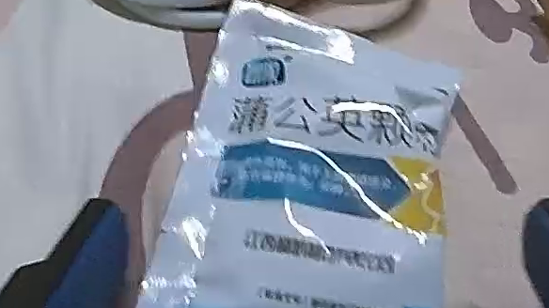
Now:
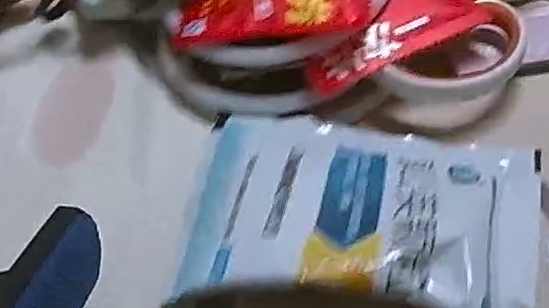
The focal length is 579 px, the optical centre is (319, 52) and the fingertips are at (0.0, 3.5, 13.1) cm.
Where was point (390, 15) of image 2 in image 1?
out of view
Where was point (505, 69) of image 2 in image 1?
out of view
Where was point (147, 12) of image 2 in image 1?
out of view
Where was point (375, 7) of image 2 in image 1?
out of view
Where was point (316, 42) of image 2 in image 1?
out of view
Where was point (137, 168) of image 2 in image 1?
[47, 53]
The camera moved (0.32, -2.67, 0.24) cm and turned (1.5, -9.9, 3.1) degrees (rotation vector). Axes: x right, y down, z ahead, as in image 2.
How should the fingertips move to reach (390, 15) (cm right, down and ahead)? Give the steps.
In image 1: out of view, so can't triangulate
Depth ≈ 17.8 cm
Right of the camera = (x - centre x) · depth / focal length = (390 - 319) · 17.8 / 579 = 2.2 cm
Down from the camera = (y - centre y) · depth / focal length = (15 - 52) · 17.8 / 579 = -1.1 cm
Offset = (right, down, depth) - fingertips = (2.2, -1.1, 17.8) - (0.0, 3.5, 13.1) = (2.2, -4.6, 4.7) cm
Between the fingers? no
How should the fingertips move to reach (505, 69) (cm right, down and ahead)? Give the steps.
In image 1: out of view, so can't triangulate
Depth ≈ 16.7 cm
Right of the camera ≈ 5.6 cm
Down from the camera ≈ 0.5 cm
Offset = (right, down, depth) - fingertips = (5.6, 0.5, 16.7) - (0.0, 3.5, 13.1) = (5.6, -3.0, 3.6) cm
Between the fingers? no
